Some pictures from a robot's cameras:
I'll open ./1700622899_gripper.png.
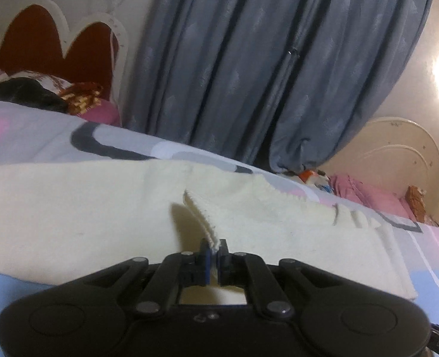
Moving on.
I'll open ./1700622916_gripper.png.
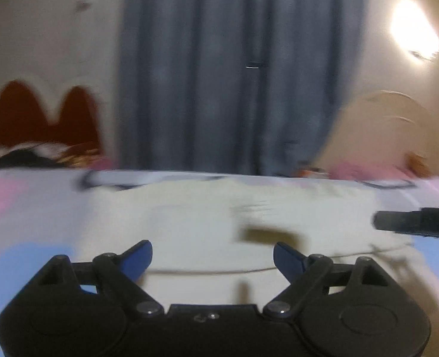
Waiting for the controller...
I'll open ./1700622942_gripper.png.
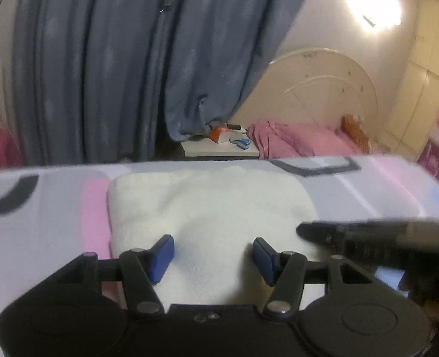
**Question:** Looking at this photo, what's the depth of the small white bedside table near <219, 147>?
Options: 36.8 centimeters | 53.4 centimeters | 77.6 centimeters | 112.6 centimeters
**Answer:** 112.6 centimeters

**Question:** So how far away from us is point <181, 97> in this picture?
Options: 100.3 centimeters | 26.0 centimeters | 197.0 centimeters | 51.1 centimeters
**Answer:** 100.3 centimeters

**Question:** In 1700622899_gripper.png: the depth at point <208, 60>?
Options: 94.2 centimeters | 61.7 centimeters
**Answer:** 94.2 centimeters

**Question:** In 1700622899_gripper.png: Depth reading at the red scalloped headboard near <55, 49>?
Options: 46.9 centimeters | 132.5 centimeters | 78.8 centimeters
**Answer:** 78.8 centimeters

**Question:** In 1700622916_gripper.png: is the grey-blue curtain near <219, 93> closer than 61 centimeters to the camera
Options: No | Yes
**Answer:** No

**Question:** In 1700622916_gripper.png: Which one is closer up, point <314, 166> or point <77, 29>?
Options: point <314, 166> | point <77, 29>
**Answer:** point <77, 29>

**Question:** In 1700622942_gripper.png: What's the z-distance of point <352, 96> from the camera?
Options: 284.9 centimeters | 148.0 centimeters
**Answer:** 148.0 centimeters

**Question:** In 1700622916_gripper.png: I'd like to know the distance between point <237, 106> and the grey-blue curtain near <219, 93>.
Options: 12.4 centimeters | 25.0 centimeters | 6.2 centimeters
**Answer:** 12.4 centimeters

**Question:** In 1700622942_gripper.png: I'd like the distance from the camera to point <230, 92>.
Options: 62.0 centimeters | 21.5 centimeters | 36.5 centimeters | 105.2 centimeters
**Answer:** 105.2 centimeters

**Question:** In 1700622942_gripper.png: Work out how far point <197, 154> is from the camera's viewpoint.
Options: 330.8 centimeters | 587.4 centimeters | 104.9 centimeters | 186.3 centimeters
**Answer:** 104.9 centimeters

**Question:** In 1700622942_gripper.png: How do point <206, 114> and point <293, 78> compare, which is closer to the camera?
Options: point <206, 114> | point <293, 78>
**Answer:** point <206, 114>

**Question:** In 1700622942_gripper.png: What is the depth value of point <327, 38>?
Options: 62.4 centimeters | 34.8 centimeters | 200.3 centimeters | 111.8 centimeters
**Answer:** 111.8 centimeters

